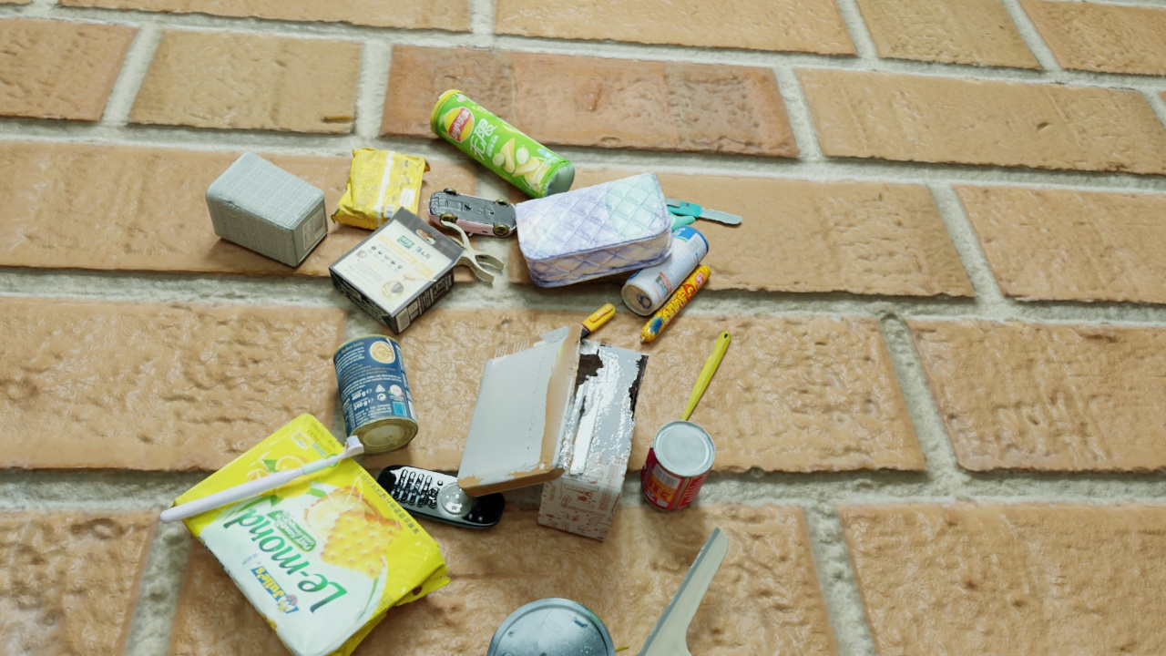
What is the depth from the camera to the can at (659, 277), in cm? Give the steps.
Opposite edges: (701, 233), (629, 309)
True span across the view ≈ 13.6 cm
Span in pixels = √((701 - 629)² + (309 - 233)²) = 105 px
Focal length ≈ 840 px
Distance from the camera = focal length × true span / span in pixels = 840 × 13.6 / 105 = 108.8 cm
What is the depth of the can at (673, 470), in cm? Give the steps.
Opposite edges: (697, 425), (656, 507)
True span across the view ≈ 9.8 cm
Span in pixels = √((697 - 656)² + (507 - 425)²) = 92 px
Distance from the camera = focal length × true span / span in pixels = 840 × 9.8 / 92 = 89.5 cm
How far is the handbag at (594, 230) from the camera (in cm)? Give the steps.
Opposite edges: (519, 248), (667, 214)
True span across the view ≈ 19.5 cm
Span in pixels = √((667 - 519)² + (248 - 214)²) = 152 px
Distance from the camera = focal length × true span / span in pixels = 840 × 19.5 / 152 = 107.8 cm
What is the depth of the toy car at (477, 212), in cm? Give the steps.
Opposite edges: (428, 203), (515, 223)
True span across the view ≈ 11.9 cm
Span in pixels = √((515 - 428)² + (223 - 203)²) = 89 px
Distance from the camera = focal length × true span / span in pixels = 840 × 11.9 / 89 = 112.3 cm
